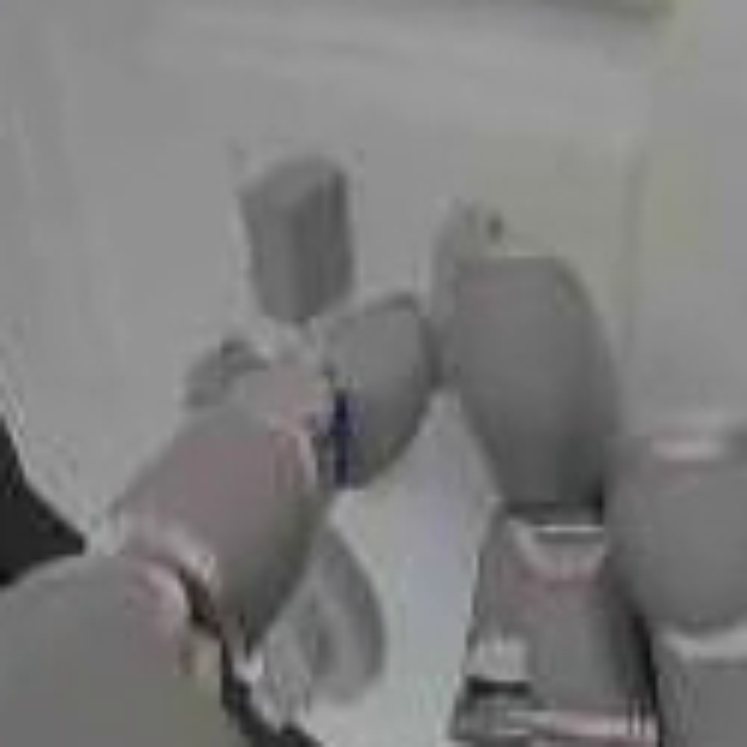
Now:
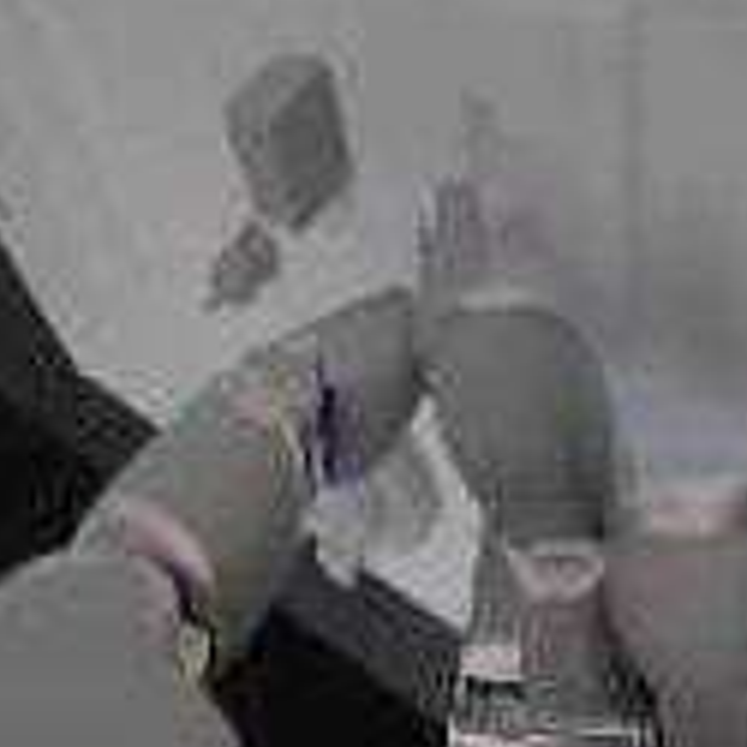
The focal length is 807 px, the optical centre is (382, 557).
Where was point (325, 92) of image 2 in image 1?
[338, 196]
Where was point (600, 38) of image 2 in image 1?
[609, 166]
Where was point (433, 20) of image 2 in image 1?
[453, 135]
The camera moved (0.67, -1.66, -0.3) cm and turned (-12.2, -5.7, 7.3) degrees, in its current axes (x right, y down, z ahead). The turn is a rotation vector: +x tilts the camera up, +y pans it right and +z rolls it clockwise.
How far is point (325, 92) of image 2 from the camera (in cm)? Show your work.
Same point in image 1: (338, 196)
Lens distortion: too large to triangulate
Depth by eye ≈ 13.3 cm
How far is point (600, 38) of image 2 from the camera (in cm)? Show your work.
Same point in image 1: (609, 166)
Lens distortion: too large to triangulate
Depth by eye ≈ 9.7 cm
